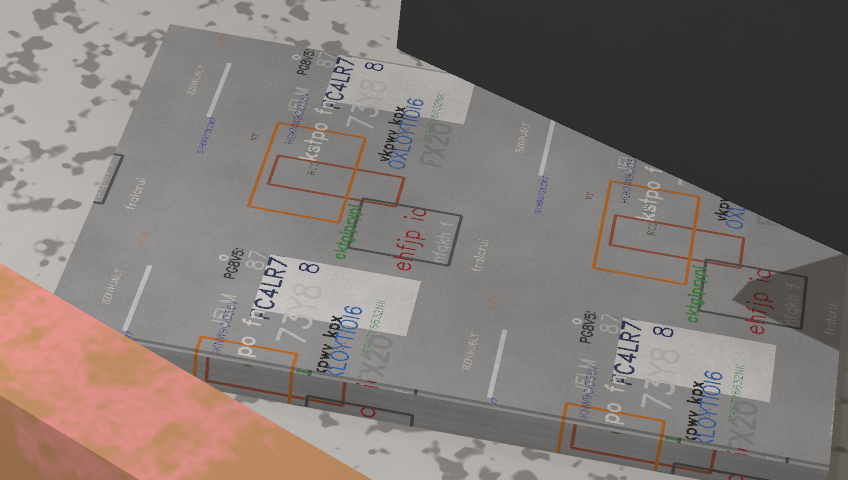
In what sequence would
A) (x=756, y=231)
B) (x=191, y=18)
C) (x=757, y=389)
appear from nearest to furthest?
(x=757, y=389), (x=756, y=231), (x=191, y=18)

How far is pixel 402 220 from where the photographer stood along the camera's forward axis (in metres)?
0.774

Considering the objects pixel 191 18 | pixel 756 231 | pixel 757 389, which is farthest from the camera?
pixel 191 18

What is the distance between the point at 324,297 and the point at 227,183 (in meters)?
0.053

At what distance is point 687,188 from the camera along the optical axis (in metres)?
0.796

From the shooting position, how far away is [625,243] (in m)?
0.775

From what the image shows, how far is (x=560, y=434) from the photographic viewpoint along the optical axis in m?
0.721

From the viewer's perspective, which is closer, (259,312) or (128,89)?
(259,312)

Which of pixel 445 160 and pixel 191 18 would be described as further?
pixel 191 18

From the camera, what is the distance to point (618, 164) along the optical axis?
2.631 ft

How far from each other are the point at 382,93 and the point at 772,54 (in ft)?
0.808

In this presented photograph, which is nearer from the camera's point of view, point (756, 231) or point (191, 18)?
point (756, 231)

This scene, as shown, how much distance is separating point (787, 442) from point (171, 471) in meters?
0.371

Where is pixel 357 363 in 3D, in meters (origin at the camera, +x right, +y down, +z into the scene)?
(-0.017, 0.031, 0.727)

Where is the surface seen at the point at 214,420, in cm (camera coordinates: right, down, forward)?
(-2.8, 2.4, 37.7)

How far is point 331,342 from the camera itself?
28.82 inches

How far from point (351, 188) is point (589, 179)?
6.7cm

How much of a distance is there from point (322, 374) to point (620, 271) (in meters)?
0.092

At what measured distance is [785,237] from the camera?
783 mm

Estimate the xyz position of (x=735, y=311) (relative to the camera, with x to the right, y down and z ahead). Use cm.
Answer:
(8.2, 1.9, 75.6)

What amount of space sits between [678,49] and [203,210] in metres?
0.206

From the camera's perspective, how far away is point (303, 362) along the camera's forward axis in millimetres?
725

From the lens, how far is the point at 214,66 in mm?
821
